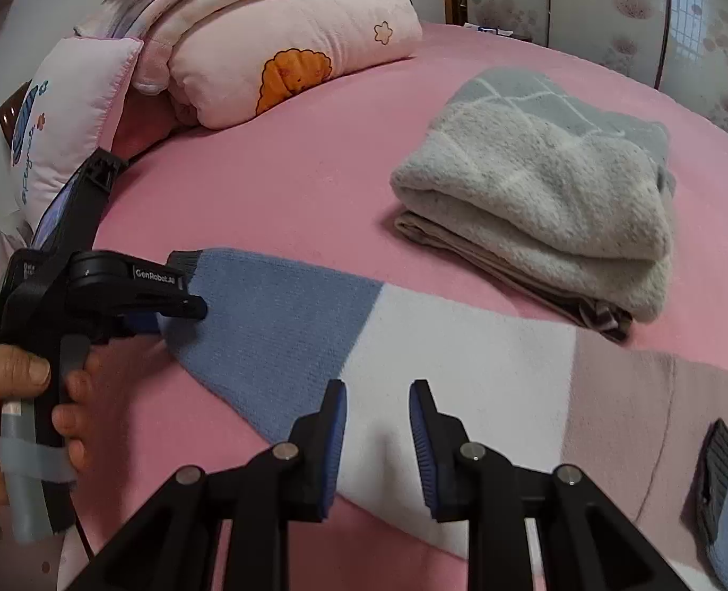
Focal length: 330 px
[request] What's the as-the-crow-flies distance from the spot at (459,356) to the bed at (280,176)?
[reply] around 292 mm
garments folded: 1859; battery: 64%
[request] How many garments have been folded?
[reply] 1859 garments have been folded.
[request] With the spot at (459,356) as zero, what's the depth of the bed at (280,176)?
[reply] around 170 mm
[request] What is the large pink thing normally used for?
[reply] It is a bed, normally used for sleeping or resting on.
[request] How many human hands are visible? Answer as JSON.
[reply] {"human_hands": 1}
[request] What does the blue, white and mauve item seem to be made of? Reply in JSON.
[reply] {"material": "knitted fabric"}
